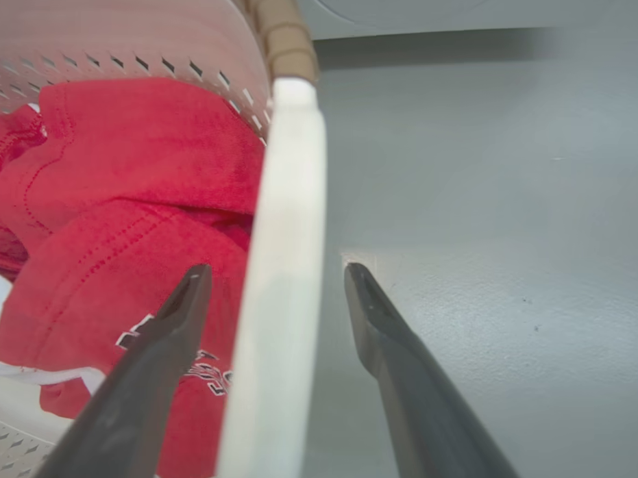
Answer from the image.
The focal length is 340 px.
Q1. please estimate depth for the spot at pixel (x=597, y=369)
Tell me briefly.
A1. The camera is separated from the spot at pixel (x=597, y=369) by 6.8 inches.

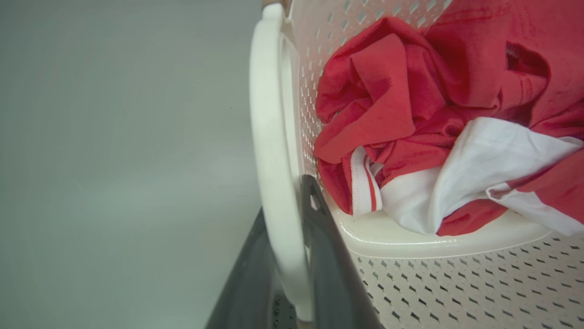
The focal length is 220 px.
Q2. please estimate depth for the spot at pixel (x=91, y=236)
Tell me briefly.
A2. The camera is separated from the spot at pixel (x=91, y=236) by 14.3 inches.

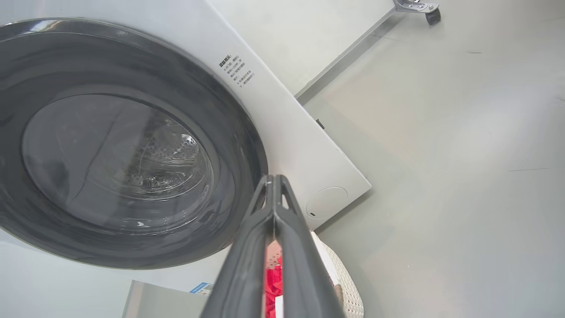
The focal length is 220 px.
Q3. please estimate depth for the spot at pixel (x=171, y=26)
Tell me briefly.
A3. The camera is separated from the spot at pixel (x=171, y=26) by 11.0 inches.

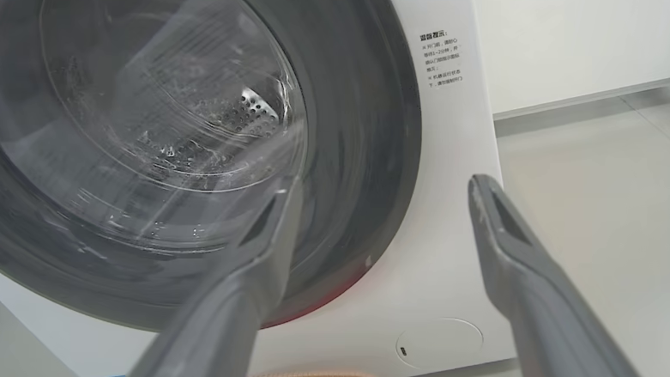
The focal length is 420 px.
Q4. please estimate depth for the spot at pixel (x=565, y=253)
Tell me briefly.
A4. The camera is separated from the spot at pixel (x=565, y=253) by 26.9 inches.

